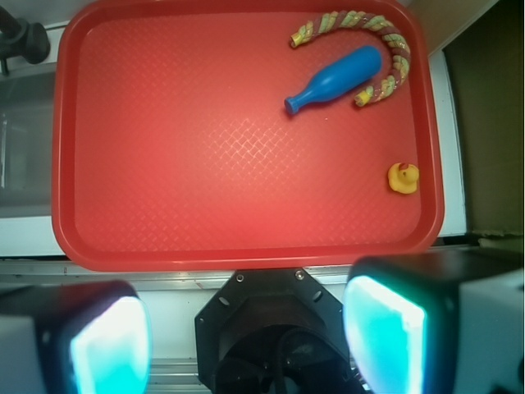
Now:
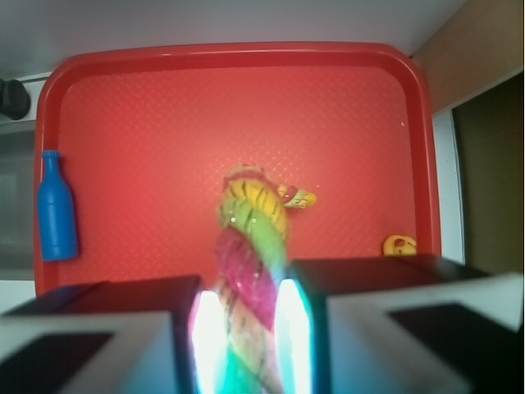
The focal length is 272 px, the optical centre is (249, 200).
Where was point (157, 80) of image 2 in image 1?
[172, 23]
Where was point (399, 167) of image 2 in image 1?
[400, 102]
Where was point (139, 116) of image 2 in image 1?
[155, 55]
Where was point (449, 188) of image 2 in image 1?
[446, 125]
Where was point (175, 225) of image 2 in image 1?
[190, 155]
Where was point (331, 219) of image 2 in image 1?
[338, 149]
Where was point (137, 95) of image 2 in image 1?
[154, 37]
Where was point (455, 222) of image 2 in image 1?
[453, 157]
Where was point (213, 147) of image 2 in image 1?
[226, 83]
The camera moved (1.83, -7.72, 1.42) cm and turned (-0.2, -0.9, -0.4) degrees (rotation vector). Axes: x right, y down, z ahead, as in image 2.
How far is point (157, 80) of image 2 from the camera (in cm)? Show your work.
In image 1: (172, 23)
Lens distortion: too large to triangulate
Depth: about 29.3 cm
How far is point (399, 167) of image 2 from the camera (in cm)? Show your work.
In image 1: (400, 102)
Lens distortion: too large to triangulate
Depth: about 28.8 cm
